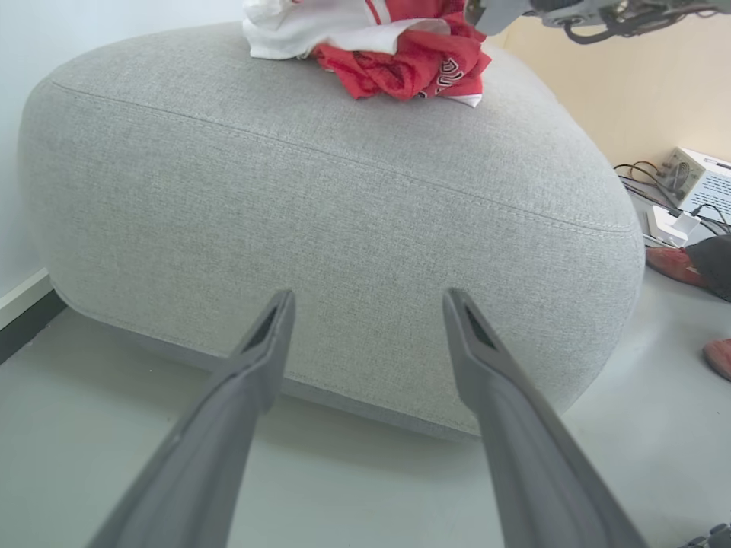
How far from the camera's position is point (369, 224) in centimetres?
26.4

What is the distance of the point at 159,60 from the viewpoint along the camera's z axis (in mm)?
297

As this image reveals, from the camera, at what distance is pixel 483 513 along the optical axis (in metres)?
0.38

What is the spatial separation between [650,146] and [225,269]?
1.55 meters

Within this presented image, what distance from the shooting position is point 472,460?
42.1 cm

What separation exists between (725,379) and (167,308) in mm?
861

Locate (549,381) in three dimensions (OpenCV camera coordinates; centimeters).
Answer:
(14.9, 8.7, 29.4)

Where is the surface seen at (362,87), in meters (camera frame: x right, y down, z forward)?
(-0.002, -0.147, 0.298)

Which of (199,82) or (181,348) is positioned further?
(181,348)

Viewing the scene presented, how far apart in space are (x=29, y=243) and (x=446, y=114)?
1.539 ft

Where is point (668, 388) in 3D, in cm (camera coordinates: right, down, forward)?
(48.8, 18.5, 57.3)

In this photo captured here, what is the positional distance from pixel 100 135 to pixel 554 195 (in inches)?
13.19

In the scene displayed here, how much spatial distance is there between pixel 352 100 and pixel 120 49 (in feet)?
0.67

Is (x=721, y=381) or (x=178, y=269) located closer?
(x=178, y=269)

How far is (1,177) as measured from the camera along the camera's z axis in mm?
363

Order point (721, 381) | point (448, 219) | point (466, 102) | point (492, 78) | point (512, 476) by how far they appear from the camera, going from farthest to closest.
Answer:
point (721, 381) > point (492, 78) > point (466, 102) > point (448, 219) > point (512, 476)

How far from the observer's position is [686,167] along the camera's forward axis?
120.6 centimetres

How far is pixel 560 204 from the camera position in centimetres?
27.0

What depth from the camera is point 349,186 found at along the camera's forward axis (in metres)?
0.26

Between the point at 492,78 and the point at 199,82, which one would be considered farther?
the point at 492,78

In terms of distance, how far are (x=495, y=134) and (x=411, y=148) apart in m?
0.08

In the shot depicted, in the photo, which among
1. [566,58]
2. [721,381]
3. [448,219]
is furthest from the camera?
[566,58]

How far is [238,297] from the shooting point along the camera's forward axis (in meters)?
0.30
